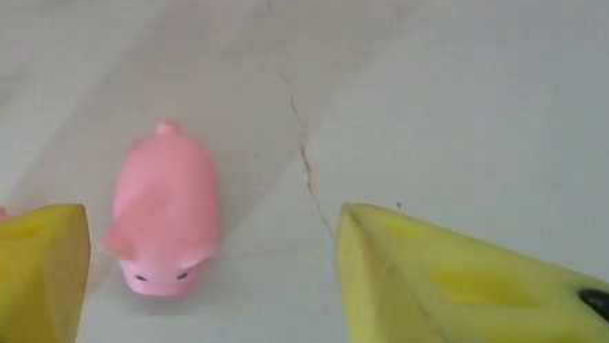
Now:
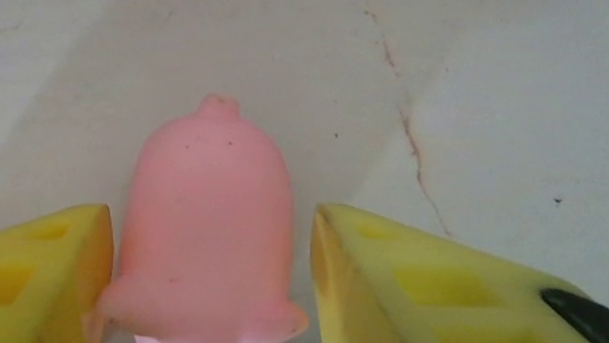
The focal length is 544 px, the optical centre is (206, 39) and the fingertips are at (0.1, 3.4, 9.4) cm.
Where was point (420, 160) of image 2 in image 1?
[310, 174]
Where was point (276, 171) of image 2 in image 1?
[200, 168]
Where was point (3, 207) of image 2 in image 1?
[39, 190]
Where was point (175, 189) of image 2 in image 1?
[141, 172]
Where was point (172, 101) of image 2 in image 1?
[150, 126]
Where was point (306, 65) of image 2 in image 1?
[239, 107]
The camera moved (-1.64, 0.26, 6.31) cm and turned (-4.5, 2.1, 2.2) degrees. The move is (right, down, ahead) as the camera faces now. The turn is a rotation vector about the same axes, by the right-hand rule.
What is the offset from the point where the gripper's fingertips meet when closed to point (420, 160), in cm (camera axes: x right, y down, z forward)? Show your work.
In image 1: (310, 174)
Lens distortion: small
With the camera's turn undone = (310, 174) rotated by (4.5, -2.1, -2.2) degrees = (292, 125)
Disparity in x = 292 − 420 = -128 px
Pixels from centre = 292 − 206 = 86 px
Depth = (focal length × move right − pixels from centre × move ahead) / disparity = (544 × (-1.64) − 86 × 6.31) / (-128) = (-892.16 − 542.66) / (-128) = -1434.82 / (-128) = 11.2 cm
Right of the camera = (x − centre x) × depth / focal length = (420 − 206) × 11.2 / 544 = 4.4 cm
Down from the camera = (y − centre y) × depth / focal length = (160 − 39) × 11.2 / 544 = 2.5 cm
Offset = (right, down, depth) − fingertips = (4.4, 2.5, 11.2) − (0.1, 3.4, 9.4) = (4.3, -0.9, 1.8) cm
Between the fingers? no
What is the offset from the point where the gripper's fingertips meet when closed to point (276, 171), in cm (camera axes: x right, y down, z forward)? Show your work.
In image 1: (200, 168)
Lens distortion: small
With the camera's turn undone = (200, 168) rotated by (4.5, -2.1, -2.2) degrees = (184, 124)
Disparity in x = 184 − 276 = -92 px
Pixels from centre = 184 − 206 = -22 px
Depth = (focal length × move right − pixels from centre × move ahead) / disparity = (544 × (-1.64) − (-22) × 6.31) / (-92) = (-892.16 − (-138.82)) / (-92) = -753.34 / (-92) = 8.2 cm
Right of the camera = (x − centre x) × depth / focal length = (276 − 206) × 8.2 / 544 = 1.1 cm
Down from the camera = (y − centre y) × depth / focal length = (171 − 39) × 8.2 / 544 = 2.0 cm
Offset = (right, down, depth) − fingertips = (1.1, 2.0, 8.2) − (0.1, 3.4, 9.4) = (1.0, -1.4, -1.2) cm
Between the fingers? maybe
